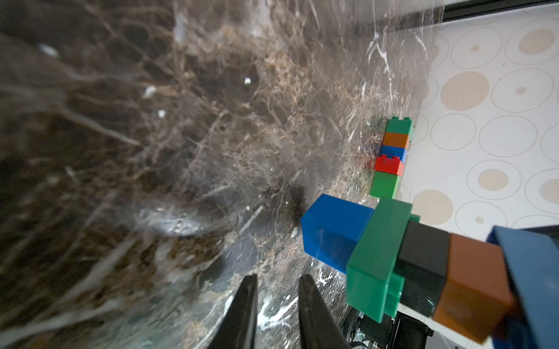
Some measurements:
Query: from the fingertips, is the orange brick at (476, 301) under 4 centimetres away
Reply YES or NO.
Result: NO
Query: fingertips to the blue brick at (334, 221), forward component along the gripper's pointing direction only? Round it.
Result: 4 centimetres
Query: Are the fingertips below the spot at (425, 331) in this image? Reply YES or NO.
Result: NO
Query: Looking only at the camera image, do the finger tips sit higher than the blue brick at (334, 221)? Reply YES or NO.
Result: NO
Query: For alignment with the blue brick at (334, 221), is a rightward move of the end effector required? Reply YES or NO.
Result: YES
